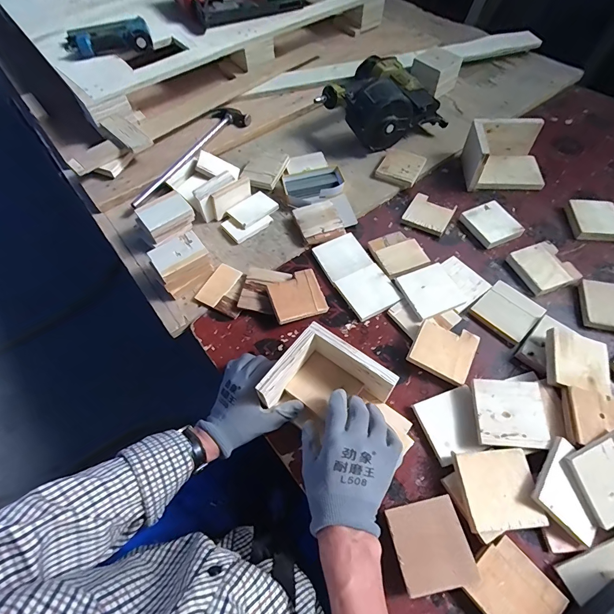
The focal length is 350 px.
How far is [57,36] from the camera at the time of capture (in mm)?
814

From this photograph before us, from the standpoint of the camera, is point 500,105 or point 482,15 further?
point 482,15

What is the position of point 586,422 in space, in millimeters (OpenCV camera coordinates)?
(374, 154, 466)

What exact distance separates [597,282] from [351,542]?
1.959ft

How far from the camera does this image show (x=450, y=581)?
39.4cm

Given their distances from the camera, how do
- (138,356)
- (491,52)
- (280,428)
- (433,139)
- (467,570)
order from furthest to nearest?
1. (138,356)
2. (491,52)
3. (433,139)
4. (280,428)
5. (467,570)

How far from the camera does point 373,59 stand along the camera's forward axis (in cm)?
86.2

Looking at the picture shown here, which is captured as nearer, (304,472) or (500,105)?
(304,472)

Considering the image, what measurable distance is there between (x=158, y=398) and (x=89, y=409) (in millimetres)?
225

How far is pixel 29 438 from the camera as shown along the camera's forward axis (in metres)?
1.118

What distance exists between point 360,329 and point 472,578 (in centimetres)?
35.3

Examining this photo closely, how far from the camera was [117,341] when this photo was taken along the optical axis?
126.9cm

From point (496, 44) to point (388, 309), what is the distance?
930 mm

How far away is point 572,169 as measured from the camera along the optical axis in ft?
2.532

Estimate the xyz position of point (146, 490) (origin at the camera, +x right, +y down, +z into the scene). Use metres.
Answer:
(-0.183, 0.209, 0.396)

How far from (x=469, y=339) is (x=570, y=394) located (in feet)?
0.484

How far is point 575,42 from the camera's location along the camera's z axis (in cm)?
147.0

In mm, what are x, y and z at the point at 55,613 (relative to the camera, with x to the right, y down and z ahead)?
(-177, 216, 244)

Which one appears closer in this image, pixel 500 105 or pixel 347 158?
pixel 347 158

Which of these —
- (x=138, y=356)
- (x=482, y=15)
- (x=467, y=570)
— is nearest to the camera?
(x=467, y=570)

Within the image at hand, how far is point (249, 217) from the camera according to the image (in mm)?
712

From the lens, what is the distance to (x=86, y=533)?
34.1 cm

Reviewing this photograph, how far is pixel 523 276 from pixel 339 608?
579 millimetres
